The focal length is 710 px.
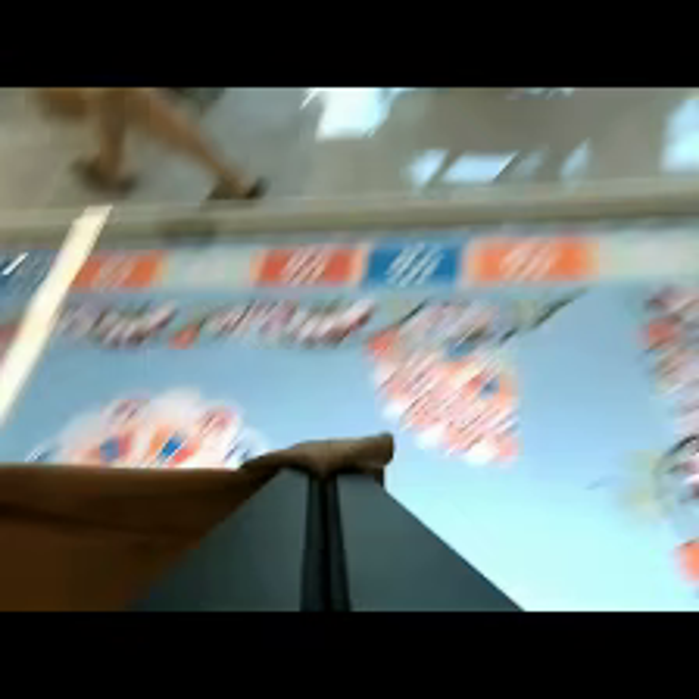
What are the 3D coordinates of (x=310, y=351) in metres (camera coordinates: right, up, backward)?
(0.009, 0.048, -0.924)

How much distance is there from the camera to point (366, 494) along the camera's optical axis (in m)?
0.139

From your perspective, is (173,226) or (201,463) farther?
(173,226)

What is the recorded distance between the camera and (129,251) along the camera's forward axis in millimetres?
1152

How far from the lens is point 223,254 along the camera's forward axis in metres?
1.102

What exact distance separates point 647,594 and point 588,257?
476 millimetres

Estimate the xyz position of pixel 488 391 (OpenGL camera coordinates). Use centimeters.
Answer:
(21.2, -0.4, -82.2)

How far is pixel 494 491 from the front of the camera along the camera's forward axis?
2.394 feet

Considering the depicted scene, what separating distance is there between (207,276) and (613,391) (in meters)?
0.589

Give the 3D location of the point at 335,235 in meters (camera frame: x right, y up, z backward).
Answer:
(0.048, 0.229, -1.073)

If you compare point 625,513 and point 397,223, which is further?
point 397,223

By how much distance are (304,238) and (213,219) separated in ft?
0.560

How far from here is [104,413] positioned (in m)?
0.922

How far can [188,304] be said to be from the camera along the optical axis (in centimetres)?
103.8

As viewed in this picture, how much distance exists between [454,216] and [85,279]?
0.572m

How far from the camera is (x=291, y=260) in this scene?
1055 mm

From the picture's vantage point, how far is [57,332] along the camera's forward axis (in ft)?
3.442

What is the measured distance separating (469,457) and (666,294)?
1.117 ft

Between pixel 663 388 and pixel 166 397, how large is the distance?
58.3cm

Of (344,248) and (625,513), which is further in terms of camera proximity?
(344,248)

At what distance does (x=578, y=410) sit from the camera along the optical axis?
780 millimetres
